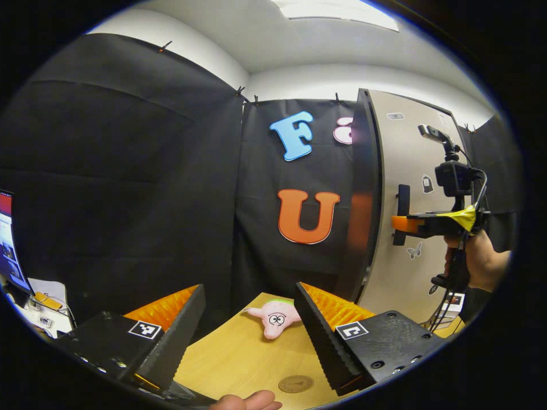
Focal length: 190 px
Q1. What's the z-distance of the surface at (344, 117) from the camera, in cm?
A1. 99.0 cm.

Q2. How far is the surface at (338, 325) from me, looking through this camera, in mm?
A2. Estimated at 80 mm.

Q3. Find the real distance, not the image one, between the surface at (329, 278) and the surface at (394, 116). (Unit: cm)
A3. Close to 86.1 cm.

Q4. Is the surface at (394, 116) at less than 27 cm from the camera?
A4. No

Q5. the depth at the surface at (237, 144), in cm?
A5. 101.6 cm or so.

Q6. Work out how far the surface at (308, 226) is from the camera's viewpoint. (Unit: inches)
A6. 36.0 in, roughly.

